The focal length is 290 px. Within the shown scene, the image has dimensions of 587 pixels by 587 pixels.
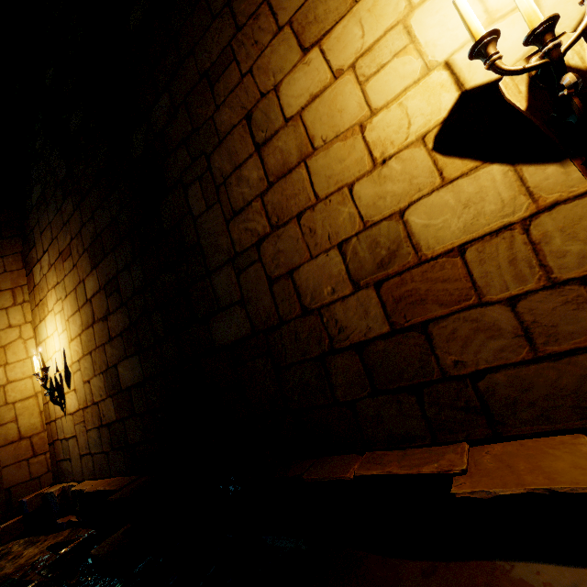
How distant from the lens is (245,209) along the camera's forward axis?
2408 millimetres

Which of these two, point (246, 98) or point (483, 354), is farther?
point (246, 98)

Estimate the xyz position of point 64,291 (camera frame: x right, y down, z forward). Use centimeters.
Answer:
(-352, -4, 452)

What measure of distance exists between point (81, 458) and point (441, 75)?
5.99 m

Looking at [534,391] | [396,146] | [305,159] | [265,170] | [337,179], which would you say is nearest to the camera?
[534,391]

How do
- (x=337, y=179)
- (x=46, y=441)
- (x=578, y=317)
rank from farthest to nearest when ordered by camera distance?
(x=46, y=441)
(x=337, y=179)
(x=578, y=317)

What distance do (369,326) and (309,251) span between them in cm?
66

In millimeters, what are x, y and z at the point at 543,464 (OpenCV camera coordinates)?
(1041, 713, 1223)

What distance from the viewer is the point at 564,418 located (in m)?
1.34

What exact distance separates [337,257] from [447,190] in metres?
0.73

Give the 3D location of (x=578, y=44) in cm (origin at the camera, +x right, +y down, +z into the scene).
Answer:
(122, -107, 126)

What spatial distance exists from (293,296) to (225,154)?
4.63 ft

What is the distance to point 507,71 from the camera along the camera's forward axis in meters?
1.26

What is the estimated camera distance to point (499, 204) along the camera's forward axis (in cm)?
146

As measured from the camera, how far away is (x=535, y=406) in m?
1.40

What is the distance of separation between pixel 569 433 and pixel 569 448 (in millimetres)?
110

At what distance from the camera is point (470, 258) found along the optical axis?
154 centimetres

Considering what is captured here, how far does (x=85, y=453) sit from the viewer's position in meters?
4.21

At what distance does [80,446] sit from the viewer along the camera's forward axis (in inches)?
170

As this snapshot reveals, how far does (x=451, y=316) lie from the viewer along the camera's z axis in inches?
62.6

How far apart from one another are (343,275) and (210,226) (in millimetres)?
1387

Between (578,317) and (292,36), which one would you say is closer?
(578,317)

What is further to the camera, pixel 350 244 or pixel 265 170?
pixel 265 170
